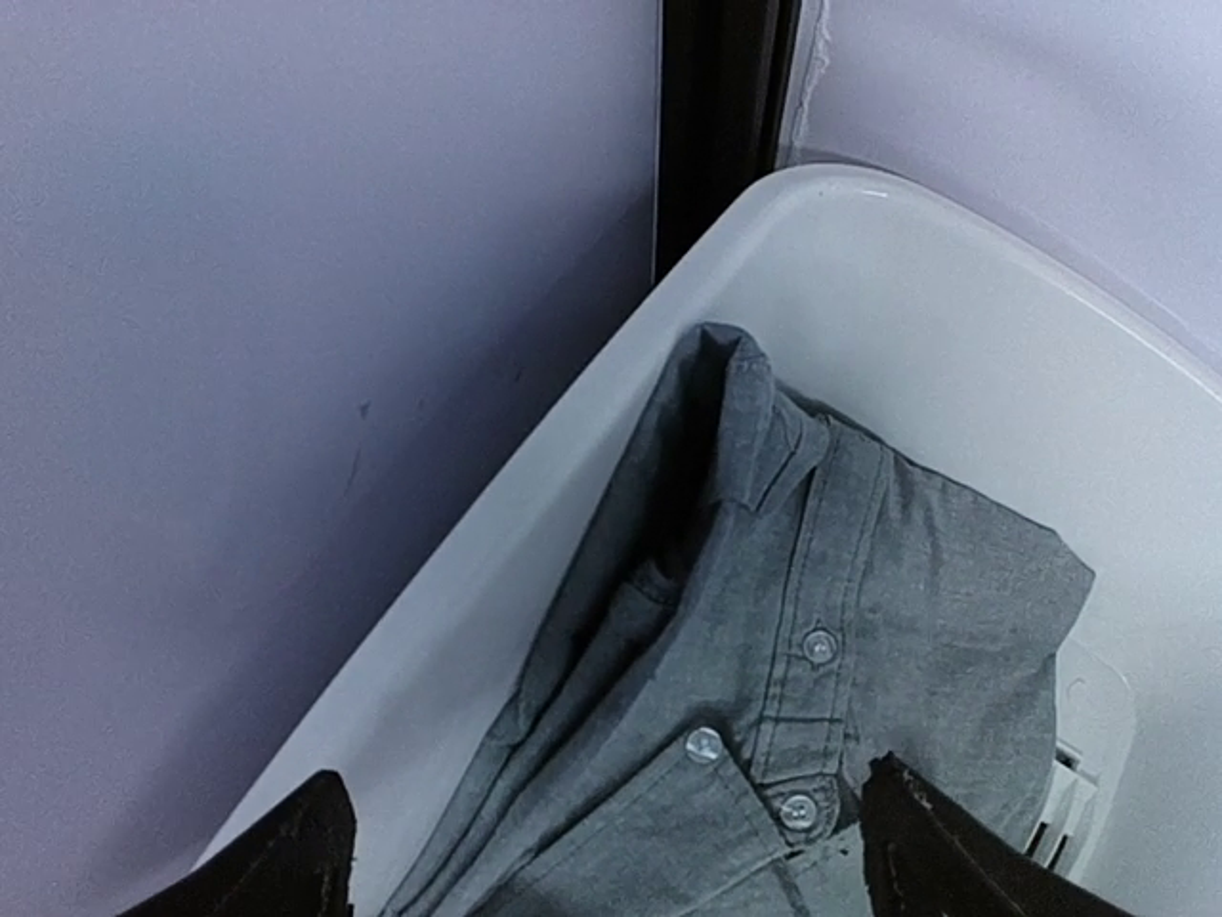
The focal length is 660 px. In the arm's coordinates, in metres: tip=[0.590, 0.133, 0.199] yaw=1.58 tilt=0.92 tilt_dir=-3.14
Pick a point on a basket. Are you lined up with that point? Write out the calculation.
Basket: pixel (917, 306)
Going straight down, the gripper lands at: (609, 801)
Gap right in the picture ~ 0.094 m
Gap up in the picture ~ 0.125 m
Picture right, in the arm's axes = (cos(yaw), sin(yaw)) = (cos(1.58), sin(1.58)) = (-0.009, 1.000)
Picture up, in the arm's axes = (-sin(yaw), cos(yaw)) = (-1.000, -0.009)
Move = gap right * picture right + gap up * picture up = 0.094 * (-0.009, 1.000) + 0.125 * (-1.000, -0.009) = (-0.126, 0.093) m
New position = tip + move = (0.590, 0.133) + (-0.126, 0.093) = (0.464, 0.226) m
Distance to move = sqrt((-0.126)**2 + 0.093**2) = 0.157 m
Lined up (within 0.02 m)? 0.157 >= 0.02, so no
